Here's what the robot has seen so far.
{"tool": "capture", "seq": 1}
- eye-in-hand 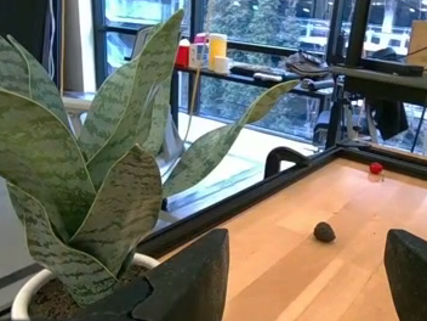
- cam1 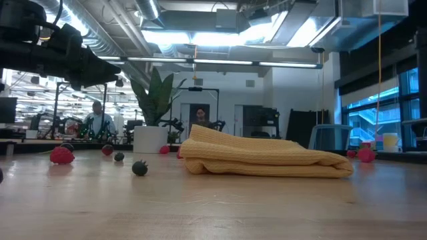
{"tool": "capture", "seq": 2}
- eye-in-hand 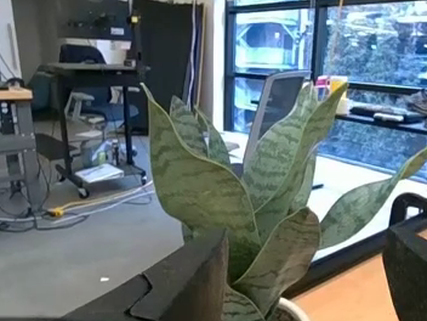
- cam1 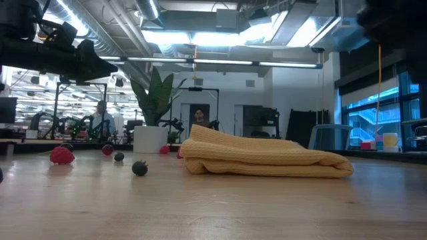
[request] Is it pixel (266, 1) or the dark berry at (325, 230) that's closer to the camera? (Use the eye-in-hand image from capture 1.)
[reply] The dark berry at (325, 230).
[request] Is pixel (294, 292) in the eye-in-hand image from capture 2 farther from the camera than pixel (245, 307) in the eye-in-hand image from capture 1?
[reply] Yes.
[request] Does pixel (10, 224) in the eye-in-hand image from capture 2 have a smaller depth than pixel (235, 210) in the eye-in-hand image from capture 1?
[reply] No.
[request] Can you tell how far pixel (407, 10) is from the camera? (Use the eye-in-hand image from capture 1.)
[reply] 3.03 metres.
